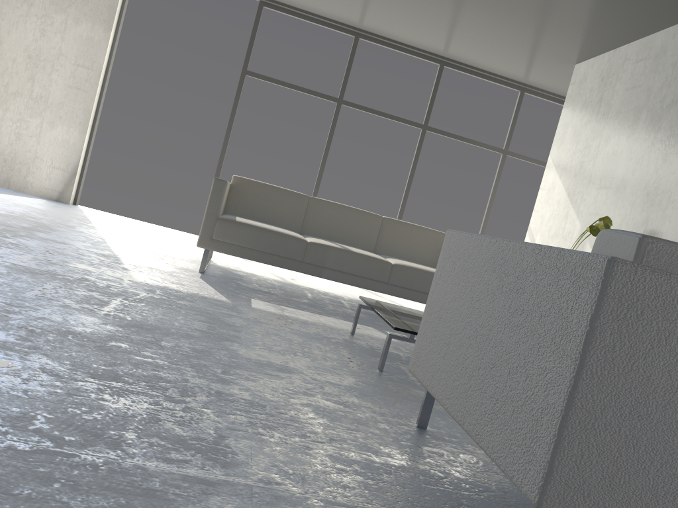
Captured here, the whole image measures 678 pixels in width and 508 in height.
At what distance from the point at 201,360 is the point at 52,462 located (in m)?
0.82

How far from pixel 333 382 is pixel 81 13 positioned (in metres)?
5.08

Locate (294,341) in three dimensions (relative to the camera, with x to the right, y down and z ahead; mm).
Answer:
(-183, 365, 2441)

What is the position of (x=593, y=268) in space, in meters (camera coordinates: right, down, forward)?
(0.43, 0.02, 0.98)

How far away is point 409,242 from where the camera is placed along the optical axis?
440cm

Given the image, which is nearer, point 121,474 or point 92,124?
point 121,474

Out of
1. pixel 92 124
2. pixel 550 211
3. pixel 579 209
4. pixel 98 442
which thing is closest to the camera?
pixel 98 442

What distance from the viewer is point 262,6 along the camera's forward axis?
594 centimetres

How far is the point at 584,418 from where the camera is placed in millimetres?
965

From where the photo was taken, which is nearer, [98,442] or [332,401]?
[98,442]

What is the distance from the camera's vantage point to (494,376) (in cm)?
122

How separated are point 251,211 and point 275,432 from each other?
2.92 meters

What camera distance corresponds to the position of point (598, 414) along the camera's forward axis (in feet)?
3.18

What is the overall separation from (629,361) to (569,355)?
0.09 m

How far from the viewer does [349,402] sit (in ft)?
5.95

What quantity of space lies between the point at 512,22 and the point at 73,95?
406cm

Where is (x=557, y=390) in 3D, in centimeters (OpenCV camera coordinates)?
(37, 23, 100)

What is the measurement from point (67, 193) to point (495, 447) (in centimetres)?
548

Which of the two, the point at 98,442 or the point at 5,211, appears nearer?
the point at 98,442

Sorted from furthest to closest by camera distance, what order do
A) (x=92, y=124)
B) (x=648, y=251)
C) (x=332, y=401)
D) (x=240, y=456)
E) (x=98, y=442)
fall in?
(x=92, y=124)
(x=332, y=401)
(x=240, y=456)
(x=98, y=442)
(x=648, y=251)

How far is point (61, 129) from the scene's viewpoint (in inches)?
221

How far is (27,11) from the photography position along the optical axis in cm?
547

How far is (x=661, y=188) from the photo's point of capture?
3884 mm
